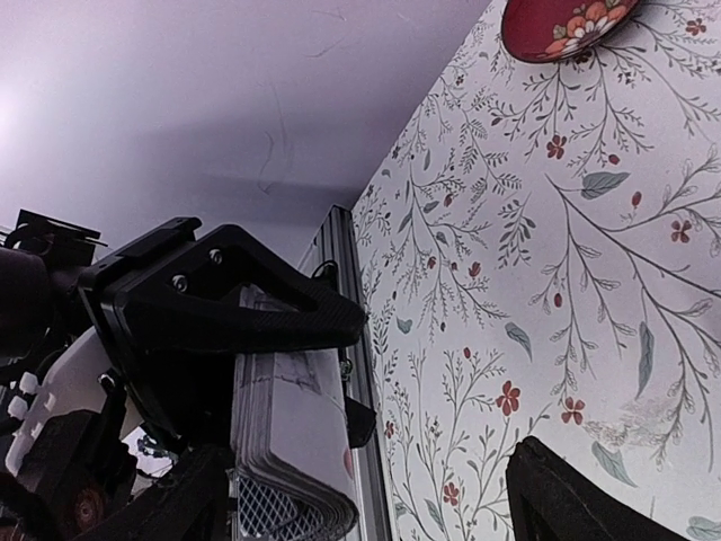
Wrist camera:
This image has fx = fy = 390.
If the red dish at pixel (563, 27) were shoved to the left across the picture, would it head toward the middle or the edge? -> the middle
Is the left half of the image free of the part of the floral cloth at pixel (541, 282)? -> yes
